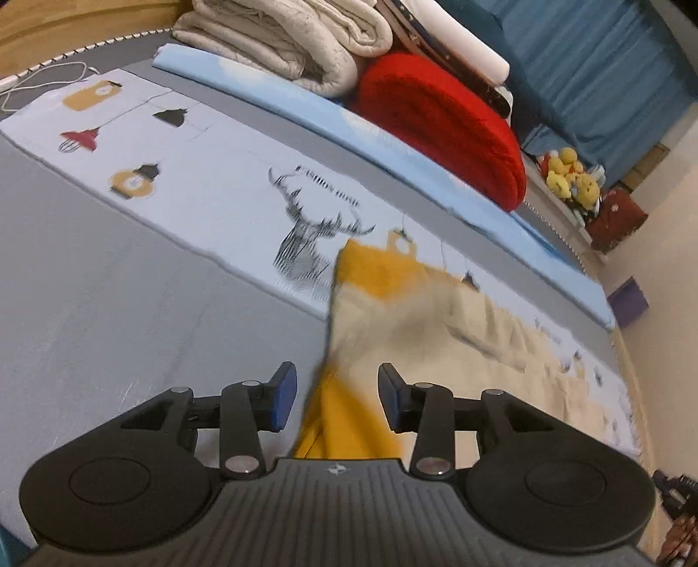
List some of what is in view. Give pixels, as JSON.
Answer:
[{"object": "yellow-and-beige garment", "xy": [393, 314]}]

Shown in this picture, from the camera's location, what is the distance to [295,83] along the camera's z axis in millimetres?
698

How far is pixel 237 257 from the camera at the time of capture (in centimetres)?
36.9

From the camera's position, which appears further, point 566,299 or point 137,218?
point 566,299

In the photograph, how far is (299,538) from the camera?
0.135 feet

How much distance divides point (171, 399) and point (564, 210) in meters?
1.77

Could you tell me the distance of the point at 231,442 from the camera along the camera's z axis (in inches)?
2.67

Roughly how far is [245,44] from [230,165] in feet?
1.66

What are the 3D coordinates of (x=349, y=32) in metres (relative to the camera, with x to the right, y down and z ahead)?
(0.023, -0.684, 0.651)

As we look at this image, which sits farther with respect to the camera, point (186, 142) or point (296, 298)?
point (186, 142)

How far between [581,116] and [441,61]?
1.59 m

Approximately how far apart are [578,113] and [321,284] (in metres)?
2.24

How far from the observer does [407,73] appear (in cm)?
67.5

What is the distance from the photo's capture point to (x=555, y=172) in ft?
4.32

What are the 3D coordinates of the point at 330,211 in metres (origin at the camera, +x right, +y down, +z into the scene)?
(-0.016, -0.131, 0.512)

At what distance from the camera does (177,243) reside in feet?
1.10

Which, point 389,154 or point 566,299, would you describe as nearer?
point 389,154

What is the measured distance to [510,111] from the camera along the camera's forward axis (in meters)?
0.79
